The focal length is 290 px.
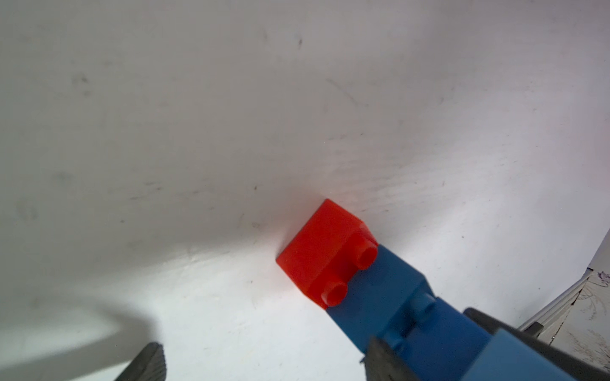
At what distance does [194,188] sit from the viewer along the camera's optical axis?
0.08m

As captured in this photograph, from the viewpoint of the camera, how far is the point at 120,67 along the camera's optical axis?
57 mm

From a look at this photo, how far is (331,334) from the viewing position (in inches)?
6.15

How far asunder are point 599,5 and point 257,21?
0.682 ft

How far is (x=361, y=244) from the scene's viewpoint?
0.341 ft

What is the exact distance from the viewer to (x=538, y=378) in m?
0.08

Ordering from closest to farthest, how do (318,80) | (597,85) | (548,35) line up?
(318,80)
(548,35)
(597,85)

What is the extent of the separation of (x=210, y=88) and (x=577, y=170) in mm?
337

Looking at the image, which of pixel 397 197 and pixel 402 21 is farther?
pixel 397 197

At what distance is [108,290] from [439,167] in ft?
0.48

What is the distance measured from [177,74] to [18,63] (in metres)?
0.03

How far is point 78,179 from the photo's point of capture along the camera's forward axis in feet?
0.20

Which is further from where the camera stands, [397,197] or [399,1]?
[397,197]

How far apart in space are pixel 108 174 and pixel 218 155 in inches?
1.11

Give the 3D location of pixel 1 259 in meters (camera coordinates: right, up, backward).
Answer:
(-0.070, -0.015, -0.057)

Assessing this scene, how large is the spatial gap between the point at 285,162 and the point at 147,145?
4.2 centimetres

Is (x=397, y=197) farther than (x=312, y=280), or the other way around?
(x=397, y=197)

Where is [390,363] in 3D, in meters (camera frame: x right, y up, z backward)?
(0.023, -0.046, -0.084)

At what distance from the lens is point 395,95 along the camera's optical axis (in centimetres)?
11.0

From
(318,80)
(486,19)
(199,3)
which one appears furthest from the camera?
(486,19)

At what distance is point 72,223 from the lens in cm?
6.3

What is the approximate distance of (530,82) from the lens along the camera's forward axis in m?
0.17

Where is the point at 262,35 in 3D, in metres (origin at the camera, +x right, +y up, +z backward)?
(-0.011, 0.037, -0.073)
